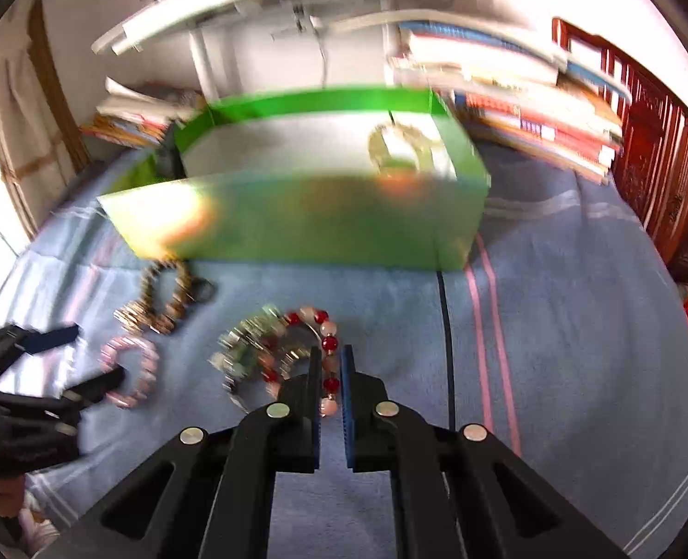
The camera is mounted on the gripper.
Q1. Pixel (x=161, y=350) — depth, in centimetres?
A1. Somewhere near 15.8 cm.

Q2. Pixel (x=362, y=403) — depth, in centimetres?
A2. Somewhere near 8.2 cm.

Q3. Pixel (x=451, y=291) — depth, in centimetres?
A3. Somewhere near 17.2 cm.

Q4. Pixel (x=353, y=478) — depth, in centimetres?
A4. Somewhere near 11.0 cm.

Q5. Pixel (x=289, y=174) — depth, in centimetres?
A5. Somewhere near 13.7 cm.

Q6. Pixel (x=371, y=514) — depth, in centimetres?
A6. Somewhere near 9.6 cm.

